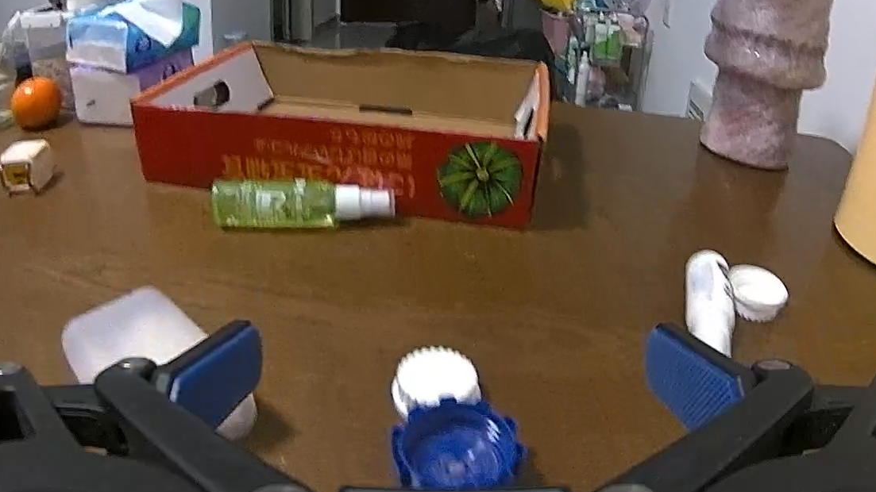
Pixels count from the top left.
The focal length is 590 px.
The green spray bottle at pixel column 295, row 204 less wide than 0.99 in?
no
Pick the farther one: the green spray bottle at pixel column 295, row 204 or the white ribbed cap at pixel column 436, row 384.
The green spray bottle sits farther back.
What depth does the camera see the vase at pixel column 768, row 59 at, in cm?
Roughly 51.5 cm.
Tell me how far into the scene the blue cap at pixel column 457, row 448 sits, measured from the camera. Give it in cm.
The camera is 22.8 cm from the blue cap at pixel column 457, row 448.
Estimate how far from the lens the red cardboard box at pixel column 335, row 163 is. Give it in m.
About 0.424 m from the camera.
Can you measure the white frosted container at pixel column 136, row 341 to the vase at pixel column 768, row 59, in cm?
Straight line: 56.7 cm.
